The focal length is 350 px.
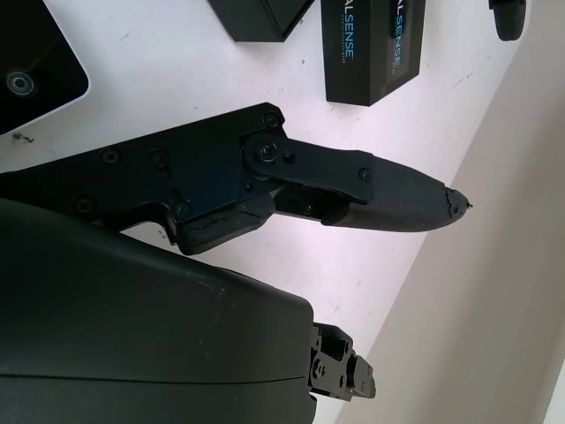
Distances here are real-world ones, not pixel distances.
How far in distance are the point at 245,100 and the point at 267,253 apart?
0.420 ft

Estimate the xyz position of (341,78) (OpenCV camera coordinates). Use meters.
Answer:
(0.038, -0.100, 0.258)

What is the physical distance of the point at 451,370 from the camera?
26.56 inches

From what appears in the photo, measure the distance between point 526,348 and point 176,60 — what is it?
762 millimetres

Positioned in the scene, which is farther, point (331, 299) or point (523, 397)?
point (523, 397)

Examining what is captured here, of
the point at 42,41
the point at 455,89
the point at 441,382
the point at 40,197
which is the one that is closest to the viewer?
the point at 40,197

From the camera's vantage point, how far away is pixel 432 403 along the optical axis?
66.3cm

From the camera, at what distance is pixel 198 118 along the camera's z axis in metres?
0.194

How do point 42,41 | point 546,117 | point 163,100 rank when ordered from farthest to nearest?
point 546,117
point 163,100
point 42,41

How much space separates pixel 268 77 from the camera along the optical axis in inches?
8.87

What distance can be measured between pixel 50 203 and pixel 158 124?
0.390 feet

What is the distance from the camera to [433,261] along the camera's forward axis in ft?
2.442

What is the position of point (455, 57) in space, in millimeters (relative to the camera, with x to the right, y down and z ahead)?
(239, -225, 499)

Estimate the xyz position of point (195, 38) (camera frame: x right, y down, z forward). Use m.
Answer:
(-0.048, -0.089, 0.177)

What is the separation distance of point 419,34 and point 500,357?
62.4 cm

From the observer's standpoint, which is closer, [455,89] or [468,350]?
[455,89]

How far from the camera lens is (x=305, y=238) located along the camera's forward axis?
0.335 m

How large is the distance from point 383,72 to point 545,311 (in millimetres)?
659

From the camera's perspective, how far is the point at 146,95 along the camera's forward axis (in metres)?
0.168

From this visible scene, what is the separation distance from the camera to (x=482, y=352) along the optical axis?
2.181ft

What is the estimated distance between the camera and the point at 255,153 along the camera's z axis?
3.46 inches

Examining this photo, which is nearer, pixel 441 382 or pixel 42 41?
pixel 42 41

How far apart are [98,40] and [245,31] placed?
2.72 inches
